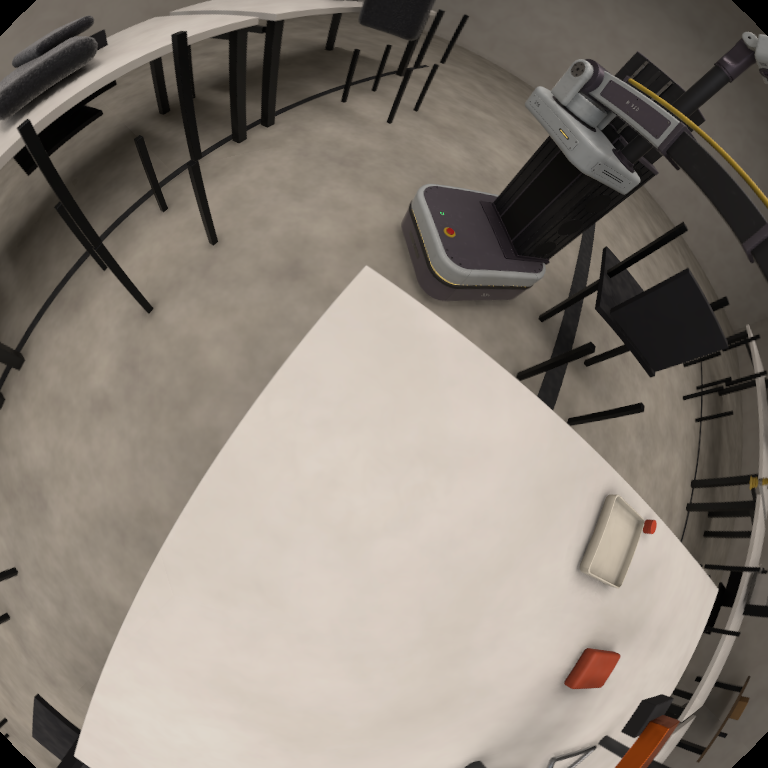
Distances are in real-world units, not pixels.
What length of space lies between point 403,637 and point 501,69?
5898mm

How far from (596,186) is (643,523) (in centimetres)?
95.0

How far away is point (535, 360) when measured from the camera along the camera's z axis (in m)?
1.355

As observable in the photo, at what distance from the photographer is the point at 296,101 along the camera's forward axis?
140.0 cm

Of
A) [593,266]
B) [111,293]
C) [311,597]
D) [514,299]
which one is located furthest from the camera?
[593,266]

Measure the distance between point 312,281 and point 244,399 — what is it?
0.514 meters

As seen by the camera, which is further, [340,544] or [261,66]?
[261,66]

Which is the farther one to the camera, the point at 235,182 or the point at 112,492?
the point at 235,182

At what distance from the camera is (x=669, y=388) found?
176.9 centimetres

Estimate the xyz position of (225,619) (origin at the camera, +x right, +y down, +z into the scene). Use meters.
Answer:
(-0.161, 0.240, 0.225)

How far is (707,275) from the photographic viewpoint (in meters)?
3.263

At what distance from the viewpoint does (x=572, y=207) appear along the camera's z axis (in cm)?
80.4

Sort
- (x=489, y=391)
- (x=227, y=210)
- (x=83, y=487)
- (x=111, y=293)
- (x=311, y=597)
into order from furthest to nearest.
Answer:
(x=227, y=210) → (x=111, y=293) → (x=83, y=487) → (x=489, y=391) → (x=311, y=597)

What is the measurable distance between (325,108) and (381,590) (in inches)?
92.05

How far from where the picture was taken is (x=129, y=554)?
0.728 metres

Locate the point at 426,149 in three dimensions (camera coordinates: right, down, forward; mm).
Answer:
(263, -1452, 1542)

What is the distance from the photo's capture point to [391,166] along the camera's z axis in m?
1.416

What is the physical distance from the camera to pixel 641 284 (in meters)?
1.962

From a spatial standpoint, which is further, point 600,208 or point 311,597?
point 600,208

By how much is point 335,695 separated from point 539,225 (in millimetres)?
1363

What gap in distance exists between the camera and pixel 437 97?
1823mm

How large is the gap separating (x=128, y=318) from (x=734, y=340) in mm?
4708

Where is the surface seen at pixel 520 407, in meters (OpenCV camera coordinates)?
(0.173, 0.030, 0.369)
